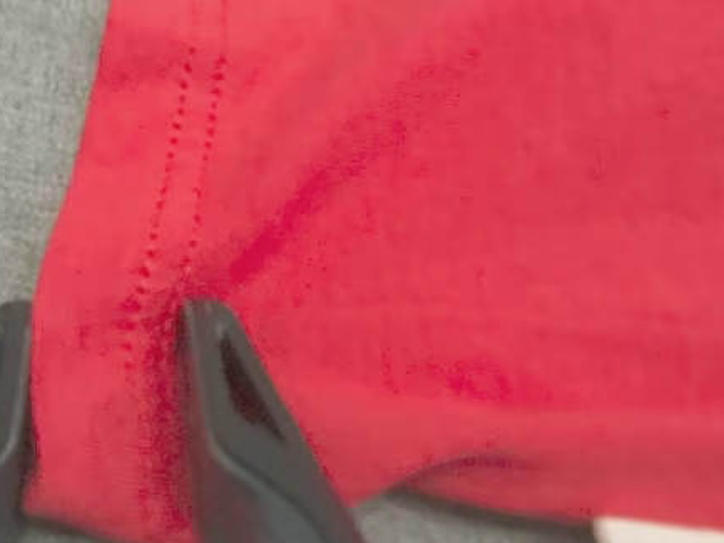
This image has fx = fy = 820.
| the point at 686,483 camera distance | 111 millimetres |
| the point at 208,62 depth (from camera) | 121 millimetres |
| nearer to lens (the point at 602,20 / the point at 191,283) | the point at 191,283 |
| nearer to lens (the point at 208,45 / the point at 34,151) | the point at 34,151 |
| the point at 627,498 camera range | 108 millimetres |
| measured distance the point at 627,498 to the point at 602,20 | 68 millimetres |
